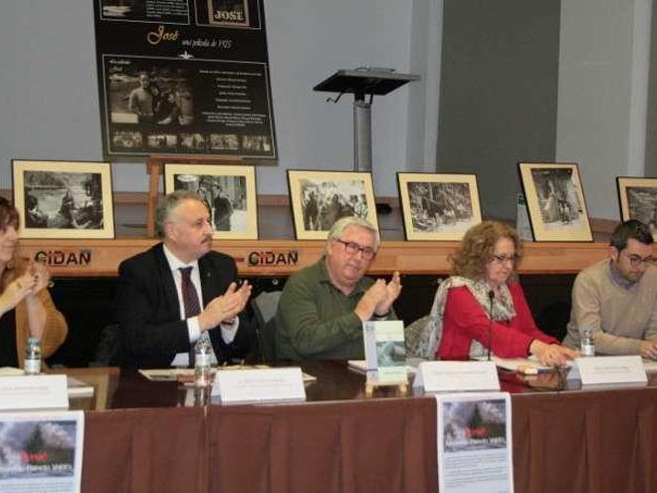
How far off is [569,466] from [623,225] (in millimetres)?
1441

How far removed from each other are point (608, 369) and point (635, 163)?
11.4 ft

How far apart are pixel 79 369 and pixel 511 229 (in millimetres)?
1611

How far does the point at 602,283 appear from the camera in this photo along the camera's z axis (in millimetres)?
4226

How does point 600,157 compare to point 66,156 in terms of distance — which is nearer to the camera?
point 600,157

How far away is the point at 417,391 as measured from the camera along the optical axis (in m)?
2.91

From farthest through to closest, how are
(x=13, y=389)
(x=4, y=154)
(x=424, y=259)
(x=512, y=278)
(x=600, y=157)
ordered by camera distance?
(x=4, y=154), (x=600, y=157), (x=424, y=259), (x=512, y=278), (x=13, y=389)

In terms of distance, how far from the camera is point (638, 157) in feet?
20.9

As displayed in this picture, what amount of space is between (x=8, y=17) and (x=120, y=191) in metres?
1.69

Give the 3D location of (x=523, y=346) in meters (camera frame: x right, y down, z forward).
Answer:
(0.64, 0.33, 3.60)

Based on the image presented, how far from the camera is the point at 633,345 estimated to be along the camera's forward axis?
12.8 ft

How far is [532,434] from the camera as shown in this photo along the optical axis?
293 centimetres

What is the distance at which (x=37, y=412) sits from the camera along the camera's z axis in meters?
2.43

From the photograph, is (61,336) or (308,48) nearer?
(61,336)

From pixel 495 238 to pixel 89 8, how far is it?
627 cm

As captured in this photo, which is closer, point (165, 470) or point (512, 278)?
point (165, 470)

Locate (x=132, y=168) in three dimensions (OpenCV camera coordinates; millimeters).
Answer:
(-1676, -665, 9328)

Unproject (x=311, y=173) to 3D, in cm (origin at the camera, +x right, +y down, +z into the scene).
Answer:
(-8, -33, 488)

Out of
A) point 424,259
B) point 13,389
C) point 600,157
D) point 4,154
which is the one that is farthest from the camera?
point 4,154

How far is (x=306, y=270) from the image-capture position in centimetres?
372

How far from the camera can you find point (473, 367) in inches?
117

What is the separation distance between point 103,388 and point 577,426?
1.28 meters

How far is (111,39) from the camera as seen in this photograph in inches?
234
